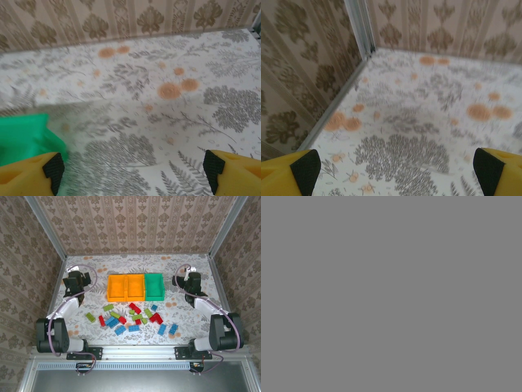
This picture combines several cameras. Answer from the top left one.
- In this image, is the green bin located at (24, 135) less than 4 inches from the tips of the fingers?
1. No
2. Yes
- 1
